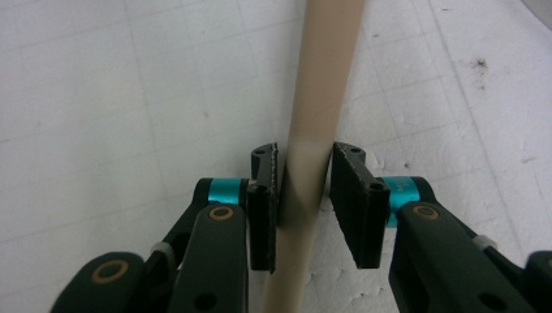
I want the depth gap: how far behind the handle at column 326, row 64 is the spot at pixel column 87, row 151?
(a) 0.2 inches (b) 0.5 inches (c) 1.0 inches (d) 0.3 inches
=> (c) 1.0 inches
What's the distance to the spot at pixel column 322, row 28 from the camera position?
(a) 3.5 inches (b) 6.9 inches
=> (a) 3.5 inches
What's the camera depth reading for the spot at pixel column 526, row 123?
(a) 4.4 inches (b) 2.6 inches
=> (a) 4.4 inches
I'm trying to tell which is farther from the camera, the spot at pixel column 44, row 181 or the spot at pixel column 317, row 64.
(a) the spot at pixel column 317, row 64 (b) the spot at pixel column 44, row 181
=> (b) the spot at pixel column 44, row 181
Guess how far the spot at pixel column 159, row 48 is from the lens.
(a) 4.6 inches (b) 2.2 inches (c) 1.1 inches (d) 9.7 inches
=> (a) 4.6 inches
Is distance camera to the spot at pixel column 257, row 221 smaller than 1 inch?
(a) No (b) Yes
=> (a) No
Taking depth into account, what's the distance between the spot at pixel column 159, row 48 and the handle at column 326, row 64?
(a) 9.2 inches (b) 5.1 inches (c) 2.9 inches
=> (c) 2.9 inches
